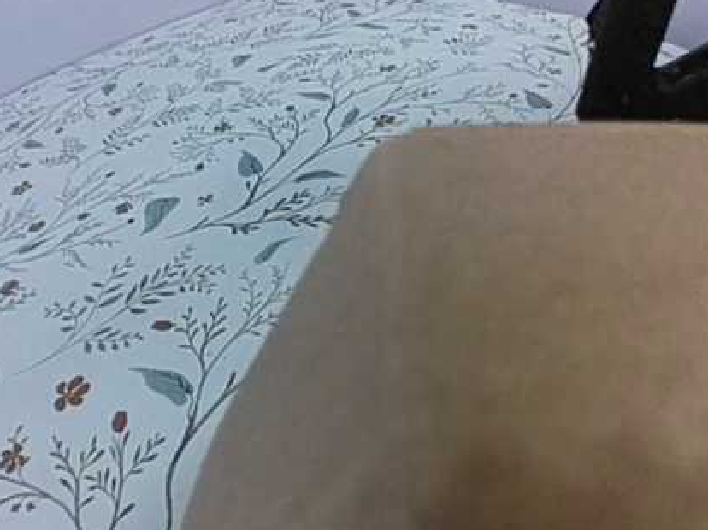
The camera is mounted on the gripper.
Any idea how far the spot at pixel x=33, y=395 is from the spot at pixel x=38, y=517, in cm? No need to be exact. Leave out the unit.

6

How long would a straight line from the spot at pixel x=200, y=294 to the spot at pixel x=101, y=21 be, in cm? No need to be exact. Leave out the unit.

46

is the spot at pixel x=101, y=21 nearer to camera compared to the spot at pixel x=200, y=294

No

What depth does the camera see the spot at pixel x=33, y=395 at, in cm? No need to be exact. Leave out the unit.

21

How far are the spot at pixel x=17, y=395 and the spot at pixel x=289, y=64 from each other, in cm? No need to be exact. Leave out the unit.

34

